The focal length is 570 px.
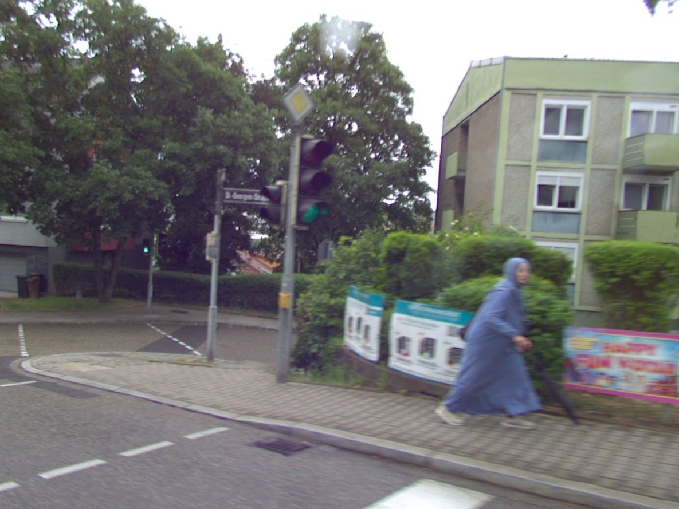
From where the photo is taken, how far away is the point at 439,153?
115ft

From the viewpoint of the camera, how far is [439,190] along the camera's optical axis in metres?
34.8

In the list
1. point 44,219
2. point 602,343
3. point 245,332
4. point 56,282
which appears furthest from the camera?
point 56,282

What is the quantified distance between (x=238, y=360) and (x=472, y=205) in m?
16.2

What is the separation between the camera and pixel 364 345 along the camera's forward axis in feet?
24.9

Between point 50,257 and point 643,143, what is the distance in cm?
2474

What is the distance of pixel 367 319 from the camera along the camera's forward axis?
7560mm

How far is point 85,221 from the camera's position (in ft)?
60.2

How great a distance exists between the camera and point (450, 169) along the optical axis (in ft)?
97.4

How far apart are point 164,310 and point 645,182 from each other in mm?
19486

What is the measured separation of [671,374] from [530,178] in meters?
19.5

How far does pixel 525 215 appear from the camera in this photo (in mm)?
23905

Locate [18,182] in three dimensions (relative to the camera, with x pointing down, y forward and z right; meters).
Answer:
(-2.34, 17.79, -10.66)

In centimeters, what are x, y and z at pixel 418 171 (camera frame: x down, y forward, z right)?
(-440, 3206, 416)

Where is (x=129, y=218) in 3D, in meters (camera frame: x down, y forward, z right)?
(-1.13, 17.68, -6.76)

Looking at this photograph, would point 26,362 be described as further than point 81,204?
No

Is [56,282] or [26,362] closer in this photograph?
[26,362]

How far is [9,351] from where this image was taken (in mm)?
12260

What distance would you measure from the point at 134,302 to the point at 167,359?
11.6 meters

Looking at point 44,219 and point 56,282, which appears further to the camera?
point 56,282

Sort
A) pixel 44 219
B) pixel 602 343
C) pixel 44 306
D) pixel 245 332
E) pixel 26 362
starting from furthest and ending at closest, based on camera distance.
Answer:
pixel 44 306, pixel 245 332, pixel 44 219, pixel 26 362, pixel 602 343

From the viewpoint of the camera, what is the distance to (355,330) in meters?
8.29

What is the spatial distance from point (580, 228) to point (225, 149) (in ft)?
47.0
